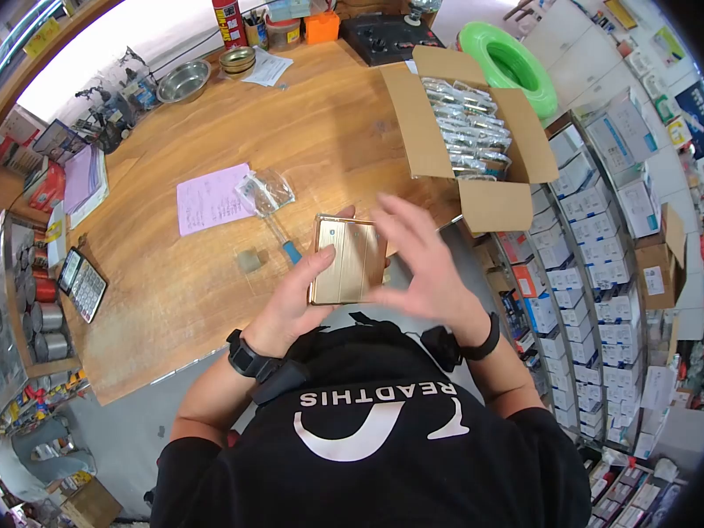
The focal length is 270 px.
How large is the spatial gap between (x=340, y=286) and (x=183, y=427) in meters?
0.254

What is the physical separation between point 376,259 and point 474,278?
4.272 feet

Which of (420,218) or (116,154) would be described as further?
(116,154)

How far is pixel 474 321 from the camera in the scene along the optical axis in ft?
0.889

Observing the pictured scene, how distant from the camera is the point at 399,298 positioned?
0.259 m

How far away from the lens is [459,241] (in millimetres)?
1364

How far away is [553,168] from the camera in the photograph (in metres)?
0.509

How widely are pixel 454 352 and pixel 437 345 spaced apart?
2.4 cm

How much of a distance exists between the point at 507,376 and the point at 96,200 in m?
0.981

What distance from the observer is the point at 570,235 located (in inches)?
28.30

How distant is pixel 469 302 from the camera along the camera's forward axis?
267mm

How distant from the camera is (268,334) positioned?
0.277 metres

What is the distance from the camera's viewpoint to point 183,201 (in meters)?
0.525

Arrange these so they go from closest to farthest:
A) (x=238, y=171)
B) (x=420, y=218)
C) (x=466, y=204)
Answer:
(x=420, y=218)
(x=466, y=204)
(x=238, y=171)

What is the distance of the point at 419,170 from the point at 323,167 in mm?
232

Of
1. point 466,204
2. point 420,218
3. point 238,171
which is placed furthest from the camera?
point 238,171

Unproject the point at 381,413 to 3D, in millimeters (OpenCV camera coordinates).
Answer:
(27, 130, 209)

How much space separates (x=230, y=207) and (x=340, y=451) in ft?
1.710

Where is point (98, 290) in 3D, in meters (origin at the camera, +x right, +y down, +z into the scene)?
(-0.637, 0.065, 0.453)

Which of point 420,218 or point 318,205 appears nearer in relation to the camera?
point 420,218

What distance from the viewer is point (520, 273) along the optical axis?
42.22 inches

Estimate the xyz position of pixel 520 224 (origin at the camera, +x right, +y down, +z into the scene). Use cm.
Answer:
(37.5, -8.8, 51.4)
